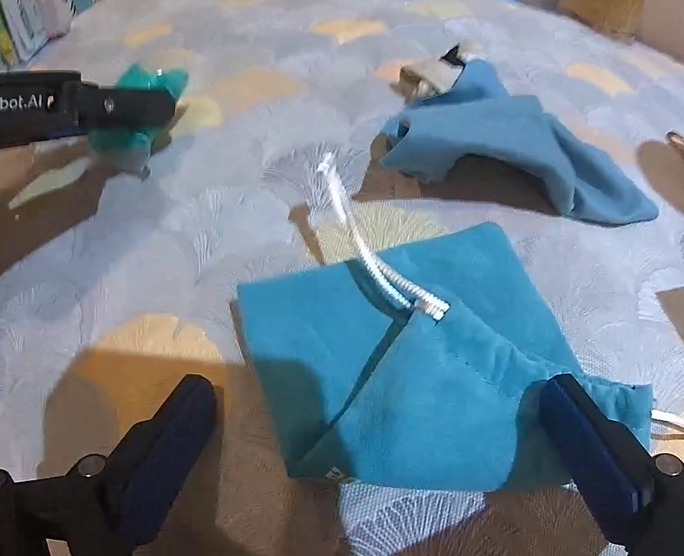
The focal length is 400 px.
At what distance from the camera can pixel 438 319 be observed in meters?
0.114

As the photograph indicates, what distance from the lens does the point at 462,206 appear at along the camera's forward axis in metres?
0.153

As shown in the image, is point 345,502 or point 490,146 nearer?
point 345,502

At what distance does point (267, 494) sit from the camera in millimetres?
97

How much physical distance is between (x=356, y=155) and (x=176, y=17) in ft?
0.935

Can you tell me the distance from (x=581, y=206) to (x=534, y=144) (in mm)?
33

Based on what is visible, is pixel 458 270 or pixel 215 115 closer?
pixel 458 270

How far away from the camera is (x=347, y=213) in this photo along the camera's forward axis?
0.150 m

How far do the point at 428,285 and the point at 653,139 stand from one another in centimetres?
19.5

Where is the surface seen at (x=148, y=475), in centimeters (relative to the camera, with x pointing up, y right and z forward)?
(-4.1, -4.1, 7.1)

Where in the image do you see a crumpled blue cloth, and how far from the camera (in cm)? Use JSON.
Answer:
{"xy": [502, 142], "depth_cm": 13.4}

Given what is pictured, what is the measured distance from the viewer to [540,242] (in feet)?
0.464

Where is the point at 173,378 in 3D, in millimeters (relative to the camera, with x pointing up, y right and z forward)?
(-32, -53, 116)

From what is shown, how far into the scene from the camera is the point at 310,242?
14.4 centimetres

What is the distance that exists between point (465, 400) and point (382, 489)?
0.108ft

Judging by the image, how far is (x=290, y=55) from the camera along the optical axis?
232mm

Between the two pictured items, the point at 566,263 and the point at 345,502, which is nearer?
the point at 345,502

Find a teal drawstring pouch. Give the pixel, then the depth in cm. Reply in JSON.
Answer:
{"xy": [404, 358], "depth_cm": 10.8}

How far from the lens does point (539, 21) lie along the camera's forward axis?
274 millimetres
